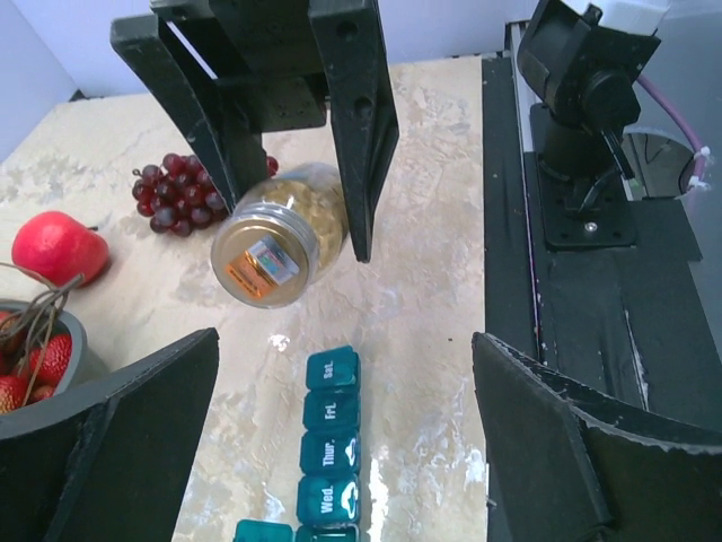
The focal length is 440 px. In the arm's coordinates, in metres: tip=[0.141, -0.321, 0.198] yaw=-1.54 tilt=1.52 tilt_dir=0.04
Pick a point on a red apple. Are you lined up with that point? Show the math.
Red apple: at (53, 245)
Spot straight below the gripper: (418, 482)
Gap right in the picture ≈ -0.319 m
Gap up in the picture ≈ 0.208 m
Picture right, in the arm's axes = (cos(yaw), sin(yaw)) = (cos(-1.54), sin(-1.54)) = (0.031, -1.000)
Picture up, in the arm's axes = (-sin(yaw), cos(yaw)) = (1.000, 0.031)
Move = gap right · picture right + gap up · picture up = -0.319 · (0.031, -1.000) + 0.208 · (1.000, 0.031) = (0.198, 0.325) m
New position = tip + move = (0.141, -0.321) + (0.198, 0.325) = (0.339, 0.004) m
Distance to move = √(0.198² + 0.325²) = 0.381 m
Lined up (within 0.02 m)? 0.381 ≥ 0.02, so no
